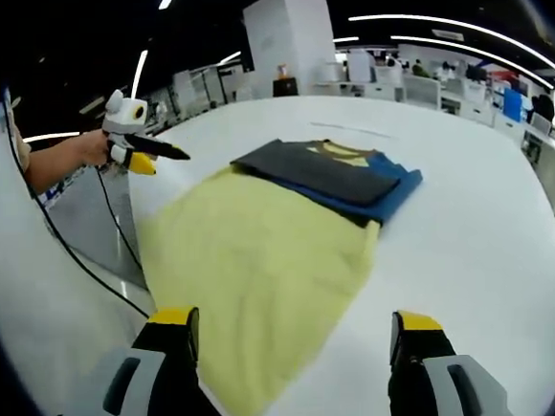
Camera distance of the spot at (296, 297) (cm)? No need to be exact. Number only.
17
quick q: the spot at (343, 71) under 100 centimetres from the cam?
No
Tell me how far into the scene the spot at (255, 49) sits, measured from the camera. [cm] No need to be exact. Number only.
271
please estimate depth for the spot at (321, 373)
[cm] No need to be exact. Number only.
11
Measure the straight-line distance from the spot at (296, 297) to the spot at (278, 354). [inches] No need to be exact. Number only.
2
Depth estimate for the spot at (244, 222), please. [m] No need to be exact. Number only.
0.27
